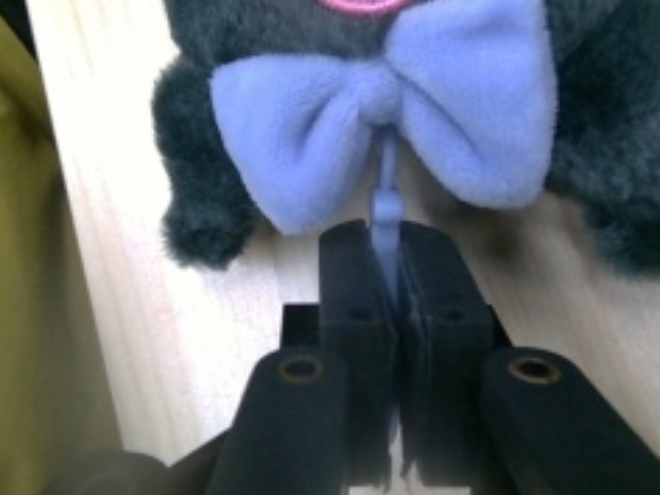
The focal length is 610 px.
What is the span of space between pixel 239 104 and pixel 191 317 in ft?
0.195

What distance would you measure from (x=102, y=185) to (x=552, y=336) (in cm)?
11.0

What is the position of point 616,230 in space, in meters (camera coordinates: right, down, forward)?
(0.047, -0.003, 0.100)

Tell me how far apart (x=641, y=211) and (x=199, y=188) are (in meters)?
0.079

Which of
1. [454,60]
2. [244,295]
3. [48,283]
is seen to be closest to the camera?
[454,60]

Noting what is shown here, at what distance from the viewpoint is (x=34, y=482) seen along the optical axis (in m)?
0.205

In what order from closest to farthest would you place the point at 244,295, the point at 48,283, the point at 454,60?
the point at 454,60 → the point at 244,295 → the point at 48,283

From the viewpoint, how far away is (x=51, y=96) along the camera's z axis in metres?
0.158

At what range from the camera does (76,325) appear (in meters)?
0.217

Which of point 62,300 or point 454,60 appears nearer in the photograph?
point 454,60

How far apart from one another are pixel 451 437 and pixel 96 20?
134 millimetres

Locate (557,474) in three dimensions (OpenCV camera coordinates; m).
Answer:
(0.021, 0.021, 0.055)

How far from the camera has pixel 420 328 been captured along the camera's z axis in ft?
0.254

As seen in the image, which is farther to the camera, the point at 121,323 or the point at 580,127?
the point at 121,323

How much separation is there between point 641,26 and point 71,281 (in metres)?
0.196

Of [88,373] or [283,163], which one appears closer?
[283,163]

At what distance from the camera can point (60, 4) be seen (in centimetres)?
15.7

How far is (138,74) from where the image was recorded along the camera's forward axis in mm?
147

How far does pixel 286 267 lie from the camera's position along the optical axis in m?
0.129

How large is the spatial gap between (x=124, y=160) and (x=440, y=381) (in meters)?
0.103

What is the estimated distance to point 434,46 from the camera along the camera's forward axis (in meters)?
0.087

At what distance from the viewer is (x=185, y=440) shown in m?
0.140

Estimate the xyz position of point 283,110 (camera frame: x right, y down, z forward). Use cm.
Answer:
(-0.7, -2.2, 9.8)
